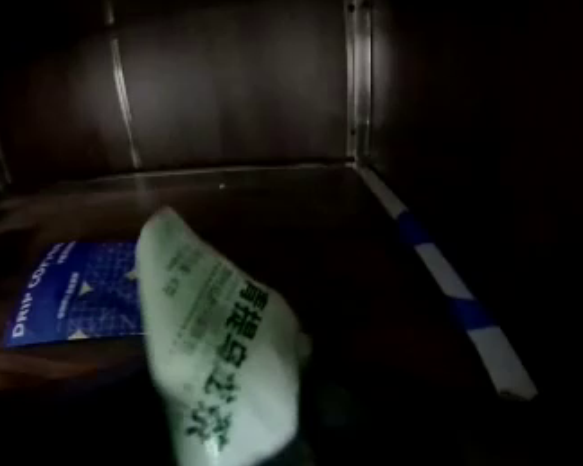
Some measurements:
> Find the distance between the spot at column 242, row 45 and the camera.
That's 33.3 centimetres.
> I need the actual distance from the spot at column 242, row 45 to the spot at column 243, row 92, not the on-screen one.
They're about 6.9 centimetres apart.
> please estimate depth for the spot at column 243, row 92
It's about 37.0 centimetres away.
> Quick one: depth of the spot at column 269, row 6?
The depth is 31.0 centimetres.
> Ranking the spot at column 189, row 135 and the spot at column 263, row 11 by distance from the camera, which comes out farther?
The spot at column 189, row 135 lies farther out.
> is the camera less than 60 centimetres away from the spot at column 234, row 53
Yes or no?
yes
> How far back from the lens is the spot at column 243, row 112?
Around 38.7 centimetres.
